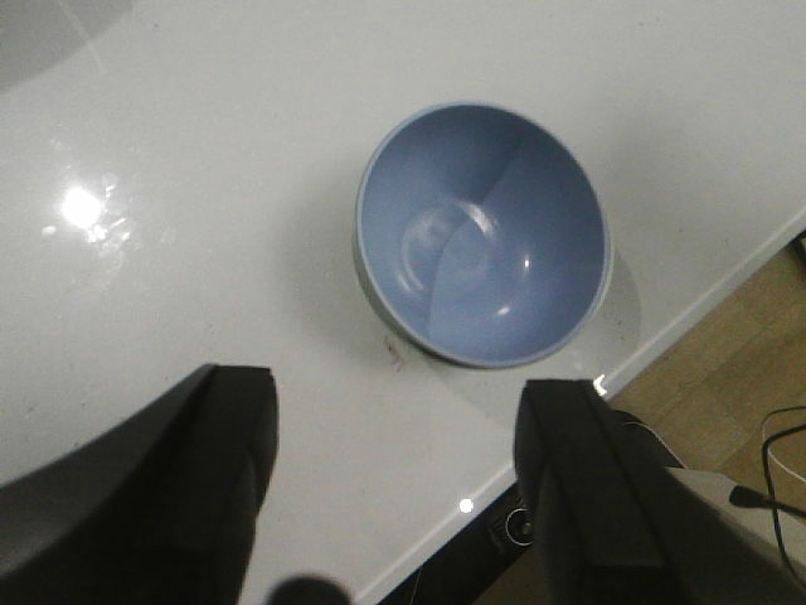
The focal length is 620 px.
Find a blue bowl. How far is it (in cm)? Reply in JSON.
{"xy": [482, 242], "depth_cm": 36.7}
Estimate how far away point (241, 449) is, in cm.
9.1
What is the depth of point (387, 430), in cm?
34.7
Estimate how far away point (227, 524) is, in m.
0.080
